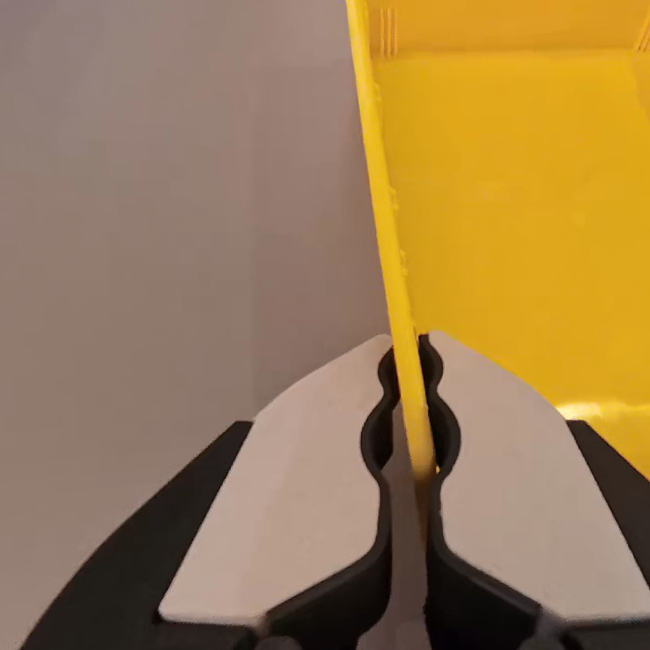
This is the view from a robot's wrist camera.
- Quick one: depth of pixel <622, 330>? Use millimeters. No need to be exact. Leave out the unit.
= 208
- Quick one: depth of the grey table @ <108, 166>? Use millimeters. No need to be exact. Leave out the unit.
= 281
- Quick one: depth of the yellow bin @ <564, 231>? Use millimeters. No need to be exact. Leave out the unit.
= 237
